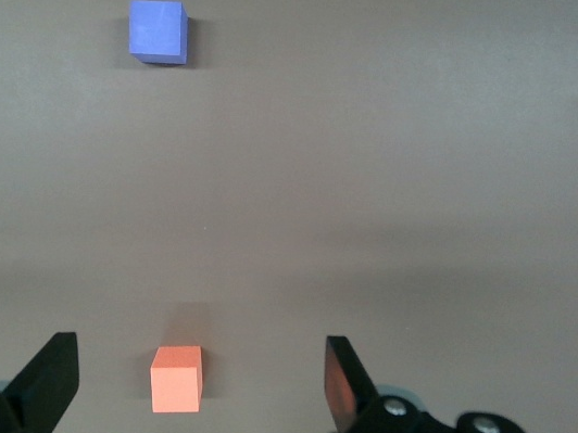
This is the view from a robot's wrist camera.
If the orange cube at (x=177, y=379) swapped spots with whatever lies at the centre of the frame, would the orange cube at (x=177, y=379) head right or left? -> Right.
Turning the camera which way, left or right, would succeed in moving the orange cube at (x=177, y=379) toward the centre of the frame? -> Left.
